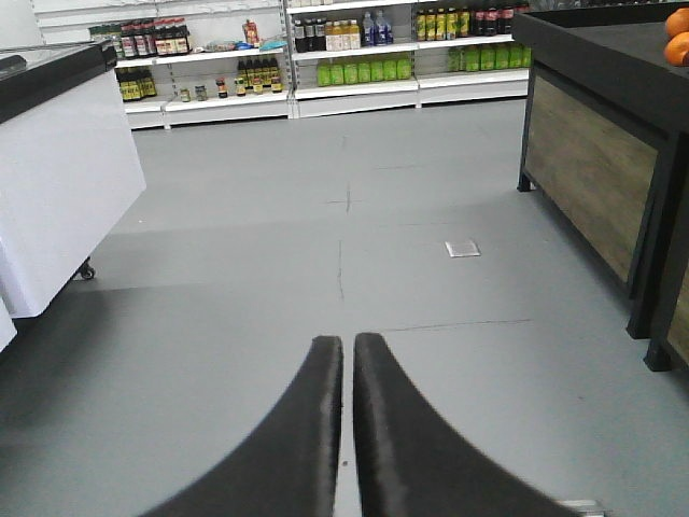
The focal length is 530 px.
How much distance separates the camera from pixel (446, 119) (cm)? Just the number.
362.1
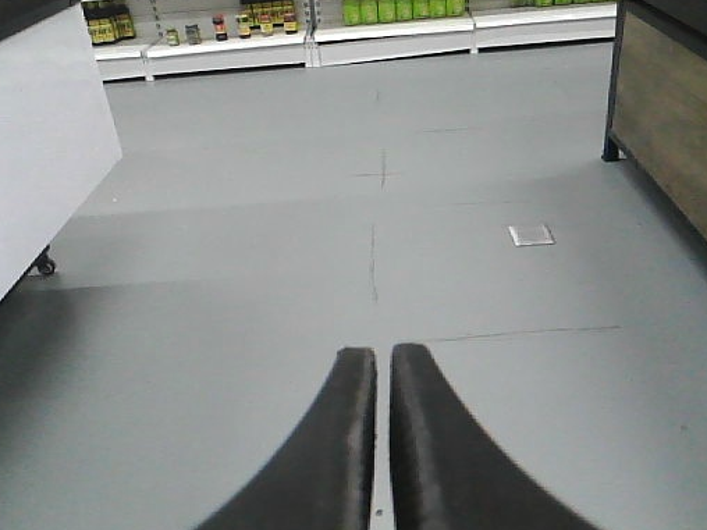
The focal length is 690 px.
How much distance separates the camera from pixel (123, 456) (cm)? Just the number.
144.4
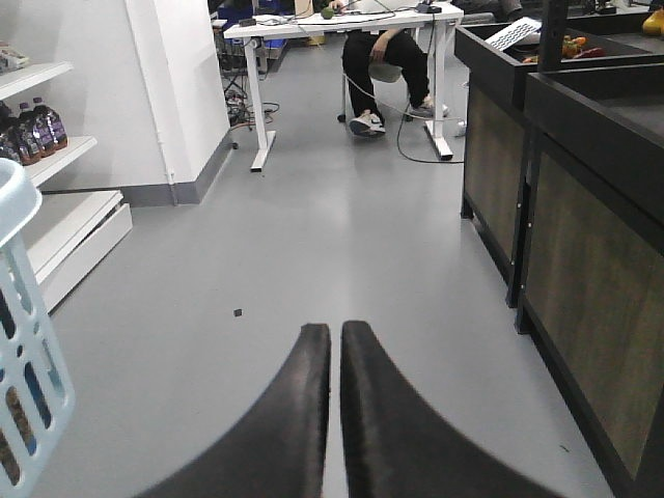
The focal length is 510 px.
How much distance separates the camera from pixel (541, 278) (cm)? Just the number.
133.1
